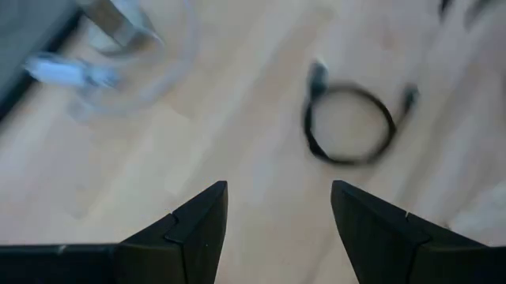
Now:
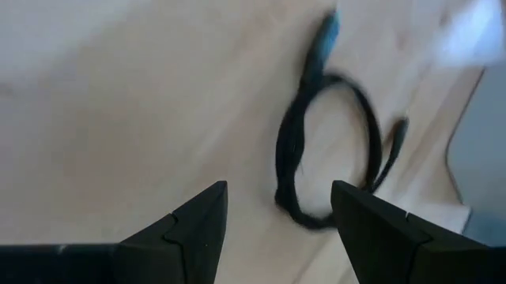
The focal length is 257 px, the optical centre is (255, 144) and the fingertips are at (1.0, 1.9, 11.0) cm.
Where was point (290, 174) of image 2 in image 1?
[314, 141]
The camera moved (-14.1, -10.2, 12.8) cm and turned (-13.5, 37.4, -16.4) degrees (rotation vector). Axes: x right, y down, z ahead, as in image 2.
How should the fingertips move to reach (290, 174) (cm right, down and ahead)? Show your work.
In image 1: (314, 141)
Lens distortion: small
Corrected for the turn = (314, 141) rotated by (13.5, -37.4, 16.4) degrees = (147, 68)
Parallax in x = 147 - 290 = -143 px
Pixels from centre = 147 - 255 = -108 px
Depth = (focal length · move right - pixels from centre · move ahead) / parallax = (257 · (-14.1) - (-108) · 12.8) / (-143) = (-3623.7 - (-1382.4)) / (-143) = -2241.3 / (-143) = 15.7 cm
Right of the camera = (x - centre x) · depth / focal length = (290 - 255) · 15.7 / 257 = 2.1 cm
Down from the camera = (y - centre y) · depth / focal length = (174 - 144) · 15.7 / 257 = 1.8 cm
Offset = (right, down, depth) - fingertips = (2.1, 1.8, 15.7) - (1.0, 1.9, 11.0) = (1.1, -0.1, 4.7) cm
Between the fingers? no
